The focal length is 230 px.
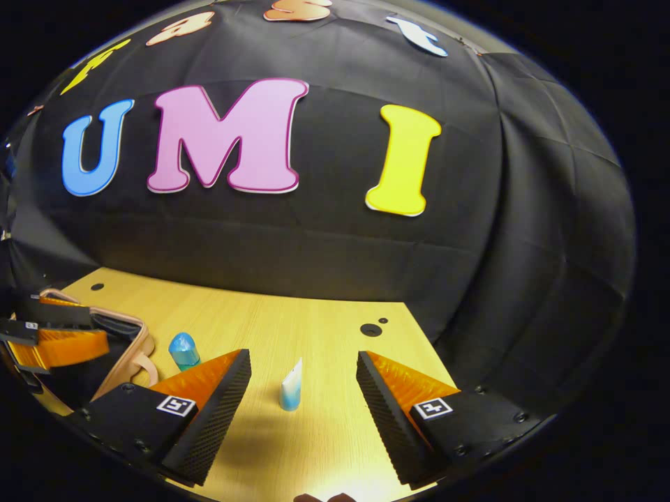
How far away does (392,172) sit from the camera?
1.578 feet

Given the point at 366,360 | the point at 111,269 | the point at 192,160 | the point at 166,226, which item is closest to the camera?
the point at 366,360

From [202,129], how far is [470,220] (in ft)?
2.426

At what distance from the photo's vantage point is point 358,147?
1.474 ft

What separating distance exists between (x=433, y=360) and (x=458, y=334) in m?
0.348

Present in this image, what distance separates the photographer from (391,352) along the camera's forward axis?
42.1 centimetres

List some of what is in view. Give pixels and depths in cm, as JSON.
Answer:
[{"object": "table", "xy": [273, 328], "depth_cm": 45.4}]

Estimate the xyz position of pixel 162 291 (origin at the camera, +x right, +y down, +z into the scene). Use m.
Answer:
(-0.489, 0.132, 0.491)

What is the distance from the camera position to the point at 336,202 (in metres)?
0.485

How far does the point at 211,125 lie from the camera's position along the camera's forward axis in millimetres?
364

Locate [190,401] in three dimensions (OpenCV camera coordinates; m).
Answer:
(-0.056, 0.071, 0.057)

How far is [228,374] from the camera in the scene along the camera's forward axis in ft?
0.310

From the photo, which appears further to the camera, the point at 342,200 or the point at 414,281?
the point at 414,281

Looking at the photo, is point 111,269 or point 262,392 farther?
point 111,269

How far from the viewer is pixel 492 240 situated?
0.588 m

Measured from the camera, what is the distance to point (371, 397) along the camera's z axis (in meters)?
0.099

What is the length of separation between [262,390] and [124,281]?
0.624 m

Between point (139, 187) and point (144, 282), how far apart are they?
350 millimetres
